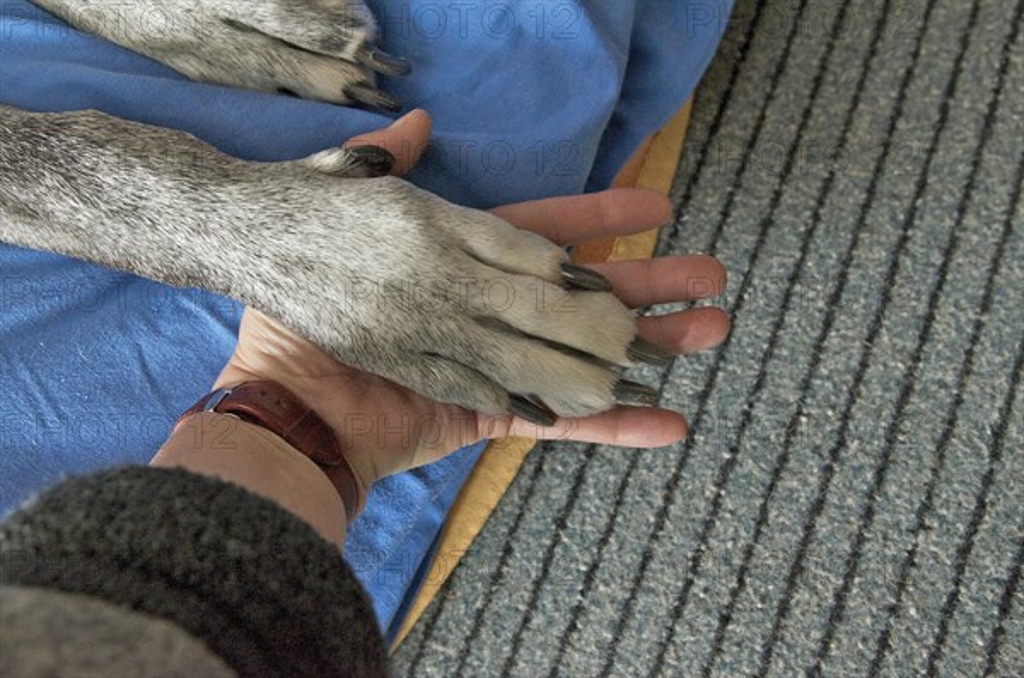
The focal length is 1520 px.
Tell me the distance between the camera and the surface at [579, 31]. ~59.1 centimetres
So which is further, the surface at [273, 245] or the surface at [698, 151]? the surface at [698, 151]
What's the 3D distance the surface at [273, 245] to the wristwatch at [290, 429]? ~6.5 centimetres
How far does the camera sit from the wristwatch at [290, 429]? ~53.2 centimetres
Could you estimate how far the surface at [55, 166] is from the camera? ~54.8 centimetres
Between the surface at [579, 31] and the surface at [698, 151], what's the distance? ~17.6 centimetres
